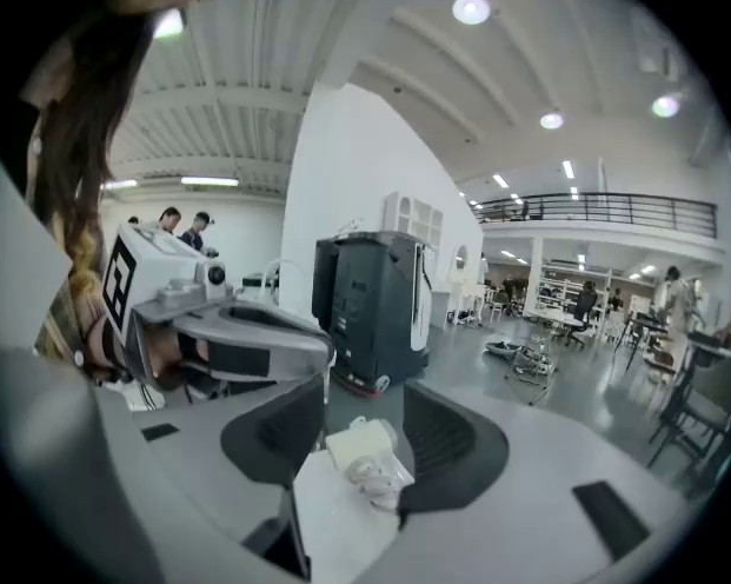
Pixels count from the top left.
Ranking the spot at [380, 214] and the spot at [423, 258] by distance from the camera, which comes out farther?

the spot at [380, 214]

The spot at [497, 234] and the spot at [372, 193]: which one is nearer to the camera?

the spot at [372, 193]

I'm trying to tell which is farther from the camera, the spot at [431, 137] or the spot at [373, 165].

the spot at [431, 137]

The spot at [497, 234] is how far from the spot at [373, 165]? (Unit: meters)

about 4.23 m

